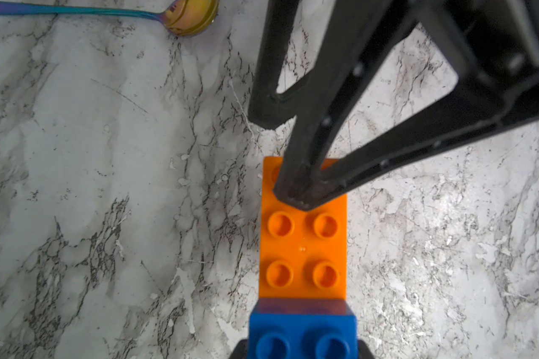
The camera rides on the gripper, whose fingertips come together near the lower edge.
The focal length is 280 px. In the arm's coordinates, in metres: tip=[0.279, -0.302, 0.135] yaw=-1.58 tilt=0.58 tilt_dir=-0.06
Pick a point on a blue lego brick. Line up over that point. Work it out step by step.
Blue lego brick: pixel (303, 339)
Spot straight below the gripper: (296, 353)
Offset right in the picture ≈ 0.001 m
Offset up in the picture ≈ 0.010 m
Picture right, in the arm's axes = (cos(yaw), sin(yaw)) = (cos(-1.58), sin(-1.58)) = (-0.009, -1.000)
Picture up, in the arm's axes = (-sin(yaw), cos(yaw)) = (1.000, -0.009)
Move = offset right * picture right + offset up * picture up = 0.001 * (-0.009, -1.000) + 0.010 * (1.000, -0.009) = (0.010, -0.001) m
New position = tip + move = (0.279, -0.302) + (0.010, -0.001) = (0.289, -0.303) m
Distance to move = sqrt(0.010^2 + (-0.001)^2) = 0.010 m
Lined up already (within 0.02 m)? 0.010 < 0.02, so yes
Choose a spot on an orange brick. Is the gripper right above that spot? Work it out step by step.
Orange brick: pixel (303, 239)
Spot straight below the gripper: (296, 353)
Offset right in the picture ≈ 0.003 m
Offset up in the picture ≈ 0.035 m
Picture right, in the arm's axes = (cos(yaw), sin(yaw)) = (cos(-1.58), sin(-1.58)) = (-0.009, -1.000)
Picture up, in the arm's axes = (-sin(yaw), cos(yaw)) = (1.000, -0.009)
Move = offset right * picture right + offset up * picture up = 0.003 * (-0.009, -1.000) + 0.035 * (1.000, -0.009) = (0.035, -0.003) m
New position = tip + move = (0.279, -0.302) + (0.035, -0.003) = (0.314, -0.305) m
Distance to move = sqrt(0.035^2 + (-0.003)^2) = 0.035 m
Lined up (within 0.02 m)? 0.035 >= 0.02, so no
